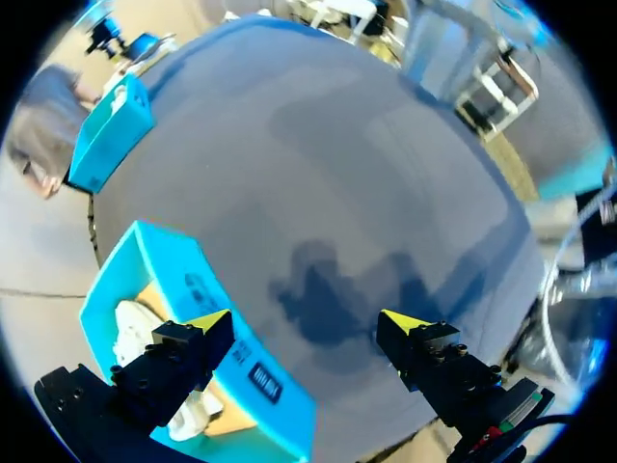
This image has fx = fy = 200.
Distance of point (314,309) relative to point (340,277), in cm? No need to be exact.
about 6 centimeters

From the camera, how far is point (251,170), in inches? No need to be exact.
about 13 inches

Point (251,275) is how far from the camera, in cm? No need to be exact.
about 31 centimeters

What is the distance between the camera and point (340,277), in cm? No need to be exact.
about 30 centimeters

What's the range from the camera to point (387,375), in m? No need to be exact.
about 0.26 meters

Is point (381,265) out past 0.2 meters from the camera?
yes

